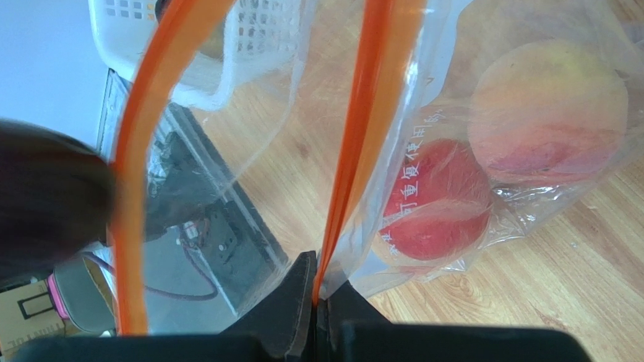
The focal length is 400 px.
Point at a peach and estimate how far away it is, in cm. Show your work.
Location: (550, 96)
Endpoints: (542, 185), (553, 40)
Size in pixels = sqrt((553 - 542)^2 + (185 - 40)^2) = 145 px
Actual size: about 8.8 cm
Depth = focal length * actual size / size in pixels = 400 * 8.8 / 145 = 24.3 cm
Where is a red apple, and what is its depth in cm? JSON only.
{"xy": [437, 211], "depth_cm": 26.1}
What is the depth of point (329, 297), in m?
0.100
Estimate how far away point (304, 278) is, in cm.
11.6
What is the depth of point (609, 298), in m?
0.252
